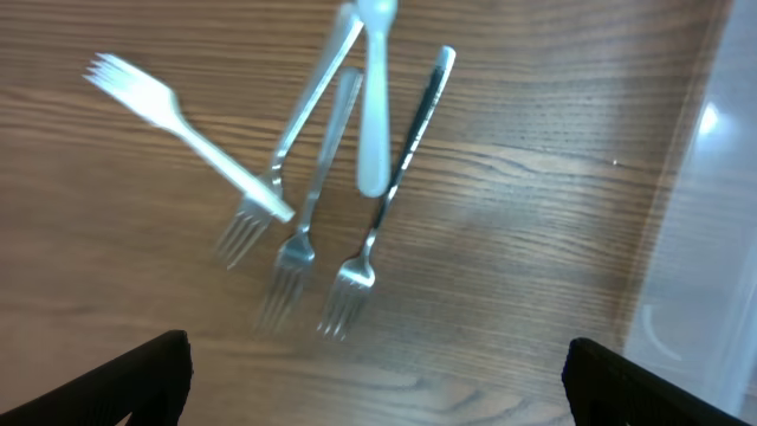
Operator: Which way is the white fork at <124, 82> from the fingertips, left or right, and how far? Give it in centimeters. Reply in plain English.
Robot: Seen from the wrist camera, the white fork at <124, 82> is offset from the fingertips by 18.8 cm left.
Operator: Can you confirm the metal fork at <356, 277> lies to the right of the end effector?
Robot: No.
Operator: Based on the hand-eye camera, up or down to aim at the white plastic utensil at <376, 117>? Reply in plain English.
Robot: Going by the hand-eye camera, the hand must shift toward the white plastic utensil at <376, 117> up.
Operator: What's the remaining forward stroke to the metal fork at <356, 277>? Give it in centimeters. Reply in plain English.
Robot: The gripper's remaining advance to be level with the metal fork at <356, 277> is 14.8 cm.
